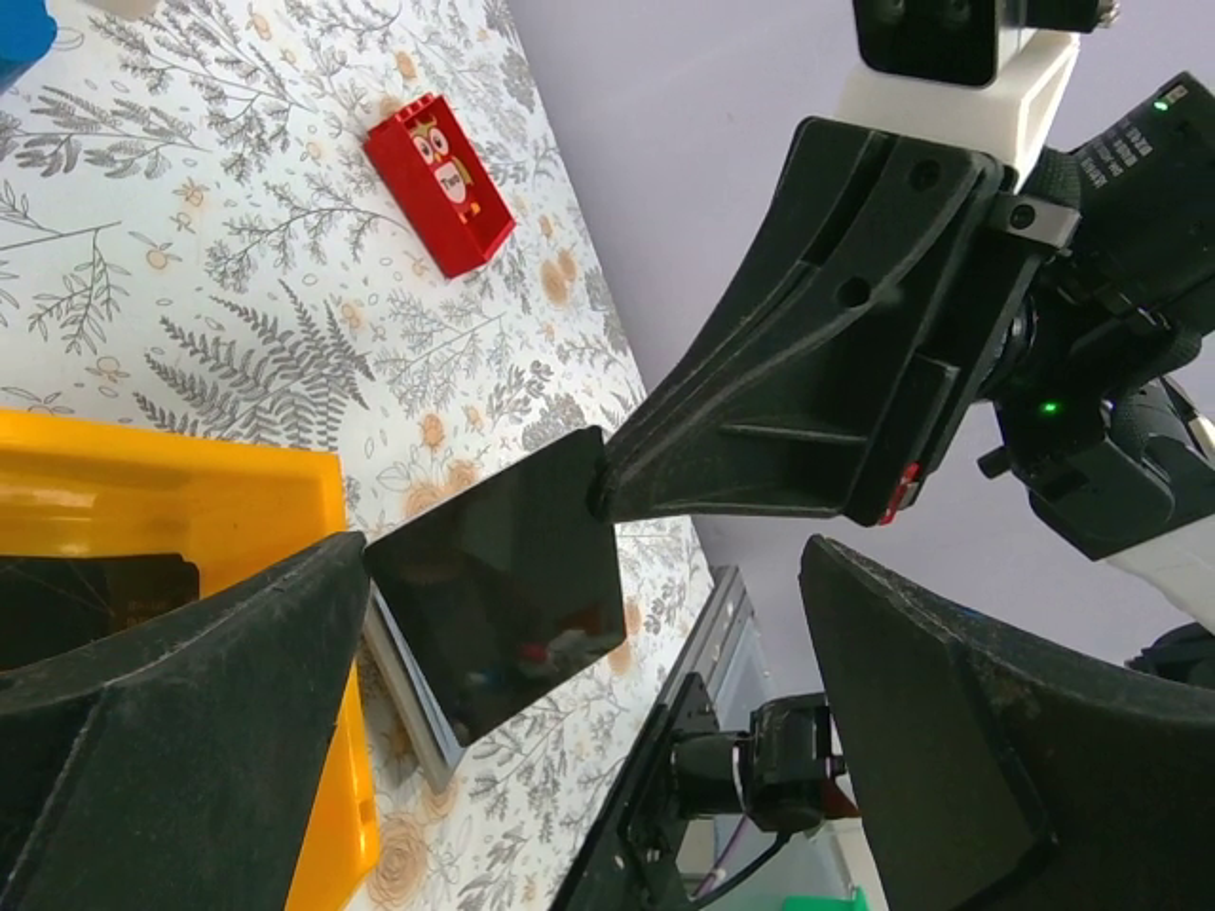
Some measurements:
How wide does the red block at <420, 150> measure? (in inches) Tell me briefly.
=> 3.9 inches
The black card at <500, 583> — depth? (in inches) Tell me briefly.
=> About 6.7 inches from the camera.
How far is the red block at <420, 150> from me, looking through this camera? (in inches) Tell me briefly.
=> Roughly 17.5 inches.
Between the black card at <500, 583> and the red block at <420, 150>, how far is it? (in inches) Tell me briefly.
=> My estimate is 14.1 inches.
